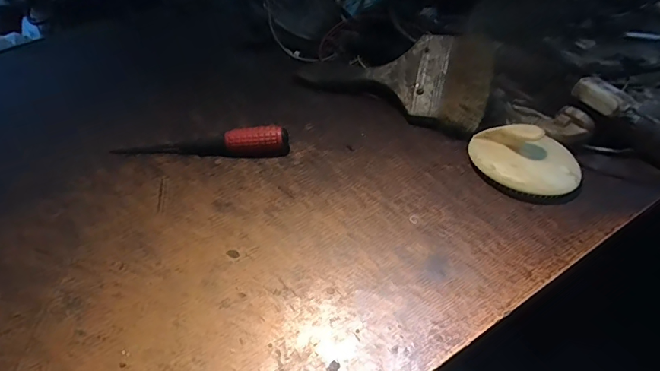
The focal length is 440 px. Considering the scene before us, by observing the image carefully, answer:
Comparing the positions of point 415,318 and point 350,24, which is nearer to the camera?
point 415,318

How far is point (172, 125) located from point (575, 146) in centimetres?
39.4

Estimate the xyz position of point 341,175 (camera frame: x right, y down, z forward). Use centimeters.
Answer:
(1.1, -0.9, 40.0)

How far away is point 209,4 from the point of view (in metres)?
0.617

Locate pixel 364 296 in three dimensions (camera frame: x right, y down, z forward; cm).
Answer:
(2.5, 7.9, 31.7)

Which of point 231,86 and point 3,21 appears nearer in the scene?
point 231,86

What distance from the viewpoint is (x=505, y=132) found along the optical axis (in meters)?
0.392

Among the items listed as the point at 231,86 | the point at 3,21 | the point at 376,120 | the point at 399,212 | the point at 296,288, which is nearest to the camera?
the point at 296,288

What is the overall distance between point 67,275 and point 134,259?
4.9cm

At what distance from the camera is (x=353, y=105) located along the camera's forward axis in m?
0.465

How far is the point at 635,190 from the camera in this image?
386 mm

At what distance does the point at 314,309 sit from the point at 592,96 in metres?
0.311

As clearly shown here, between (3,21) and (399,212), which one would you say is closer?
(399,212)

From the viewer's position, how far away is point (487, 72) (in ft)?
1.374

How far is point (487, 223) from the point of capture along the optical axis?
361 millimetres

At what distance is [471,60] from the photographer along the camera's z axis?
0.427 metres

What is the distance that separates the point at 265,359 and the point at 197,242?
11.5 centimetres

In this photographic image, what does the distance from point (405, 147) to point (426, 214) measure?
84 millimetres

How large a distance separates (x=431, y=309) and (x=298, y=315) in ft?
0.305

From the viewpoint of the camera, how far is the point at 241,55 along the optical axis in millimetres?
555

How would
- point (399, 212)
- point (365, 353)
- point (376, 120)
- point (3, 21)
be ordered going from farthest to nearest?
point (3, 21) > point (376, 120) > point (399, 212) > point (365, 353)

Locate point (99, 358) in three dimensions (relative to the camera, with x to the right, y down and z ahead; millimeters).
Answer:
(-152, 114, 290)

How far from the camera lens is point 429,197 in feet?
1.248
